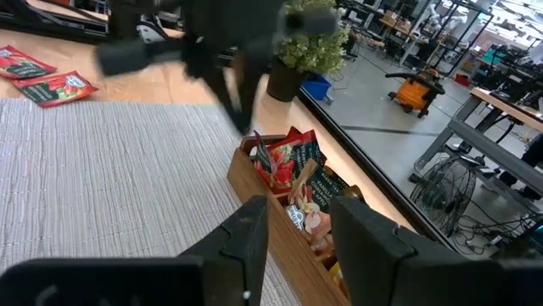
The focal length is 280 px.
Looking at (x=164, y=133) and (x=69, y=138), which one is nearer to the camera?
(x=69, y=138)

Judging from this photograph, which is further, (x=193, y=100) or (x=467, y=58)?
(x=467, y=58)

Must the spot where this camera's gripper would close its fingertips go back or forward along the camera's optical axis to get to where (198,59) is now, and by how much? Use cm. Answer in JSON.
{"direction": "forward", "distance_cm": 10.0}

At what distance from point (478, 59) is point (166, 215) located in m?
5.23

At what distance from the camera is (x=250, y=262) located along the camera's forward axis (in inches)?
2.58

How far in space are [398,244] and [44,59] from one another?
1.788 feet

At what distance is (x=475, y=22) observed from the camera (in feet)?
13.27

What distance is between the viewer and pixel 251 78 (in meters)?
0.23

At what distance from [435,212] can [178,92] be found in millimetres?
2107

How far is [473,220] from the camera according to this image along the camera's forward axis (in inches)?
86.27

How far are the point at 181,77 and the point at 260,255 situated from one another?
20.12 inches

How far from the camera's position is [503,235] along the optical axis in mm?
2068

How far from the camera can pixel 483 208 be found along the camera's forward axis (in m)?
2.26

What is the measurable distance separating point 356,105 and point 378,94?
0.83m

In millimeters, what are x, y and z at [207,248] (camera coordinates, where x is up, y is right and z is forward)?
(-22, -15, 62)

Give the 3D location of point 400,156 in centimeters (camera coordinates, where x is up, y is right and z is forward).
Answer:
(-3.7, 116.3, 251.5)

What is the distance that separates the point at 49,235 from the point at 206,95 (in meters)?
0.34

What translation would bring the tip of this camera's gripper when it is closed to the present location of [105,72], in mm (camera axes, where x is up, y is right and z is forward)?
(72, -123, 72)

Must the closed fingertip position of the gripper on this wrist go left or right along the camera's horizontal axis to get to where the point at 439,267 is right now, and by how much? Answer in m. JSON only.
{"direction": "right", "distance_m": 0.018}

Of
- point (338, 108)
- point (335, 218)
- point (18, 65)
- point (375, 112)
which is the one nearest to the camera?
point (335, 218)

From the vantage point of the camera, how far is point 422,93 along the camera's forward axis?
11.408ft

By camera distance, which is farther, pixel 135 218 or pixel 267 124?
pixel 267 124

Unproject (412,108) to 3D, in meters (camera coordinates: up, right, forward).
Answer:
(0.601, 1.880, 3.712)

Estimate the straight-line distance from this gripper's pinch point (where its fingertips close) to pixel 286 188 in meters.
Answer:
0.20

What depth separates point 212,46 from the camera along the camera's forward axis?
0.666ft

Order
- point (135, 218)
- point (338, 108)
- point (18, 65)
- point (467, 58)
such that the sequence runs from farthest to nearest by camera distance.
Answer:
1. point (467, 58)
2. point (338, 108)
3. point (18, 65)
4. point (135, 218)

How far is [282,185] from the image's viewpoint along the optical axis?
311mm
